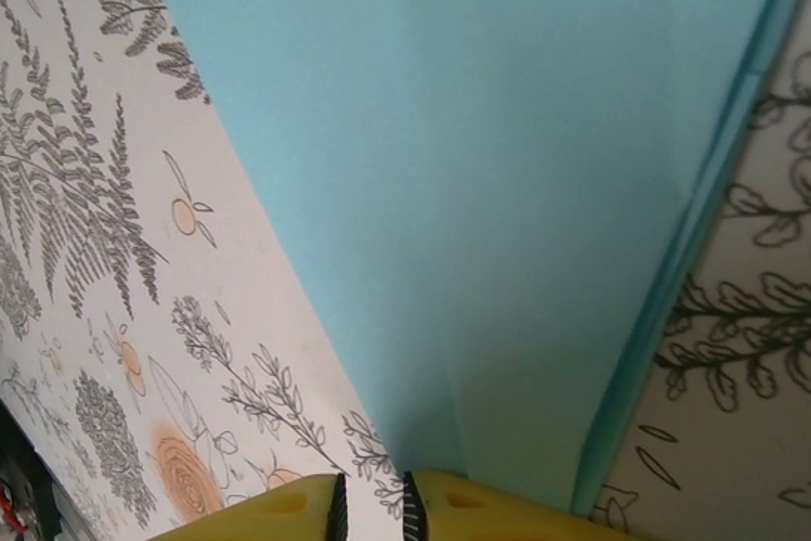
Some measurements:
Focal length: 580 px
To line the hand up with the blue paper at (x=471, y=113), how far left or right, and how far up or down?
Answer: right: 0.4 inches; up: 2.4 inches
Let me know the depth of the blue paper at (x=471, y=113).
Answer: 2.6 inches
